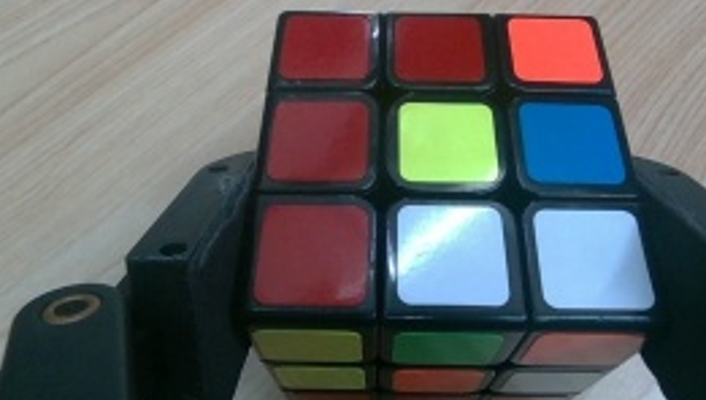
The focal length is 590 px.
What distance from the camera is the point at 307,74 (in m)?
0.09

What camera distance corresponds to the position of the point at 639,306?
3.02 inches

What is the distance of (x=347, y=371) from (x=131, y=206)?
0.283 feet

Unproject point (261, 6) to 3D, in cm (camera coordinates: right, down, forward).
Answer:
(-2.8, -5.9, 17.9)

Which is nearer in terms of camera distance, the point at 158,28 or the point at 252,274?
the point at 252,274

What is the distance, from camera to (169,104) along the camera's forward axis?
165mm

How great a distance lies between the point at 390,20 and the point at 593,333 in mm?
59

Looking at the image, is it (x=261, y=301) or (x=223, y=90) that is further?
(x=223, y=90)

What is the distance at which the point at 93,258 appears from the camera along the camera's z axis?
14.7 centimetres

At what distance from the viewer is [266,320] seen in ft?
0.26

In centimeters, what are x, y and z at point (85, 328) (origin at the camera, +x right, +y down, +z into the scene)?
(-2.9, 1.4, 6.6)

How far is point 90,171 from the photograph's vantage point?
157 mm

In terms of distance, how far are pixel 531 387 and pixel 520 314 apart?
2.7 cm

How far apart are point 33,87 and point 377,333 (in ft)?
0.45

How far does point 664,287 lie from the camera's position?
78 millimetres

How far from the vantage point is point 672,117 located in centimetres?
16.2

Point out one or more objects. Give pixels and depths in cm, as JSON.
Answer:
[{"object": "scrambled puzzle cube", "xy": [444, 206], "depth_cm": 8.3}]

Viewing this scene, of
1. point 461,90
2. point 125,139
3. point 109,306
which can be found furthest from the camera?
point 125,139
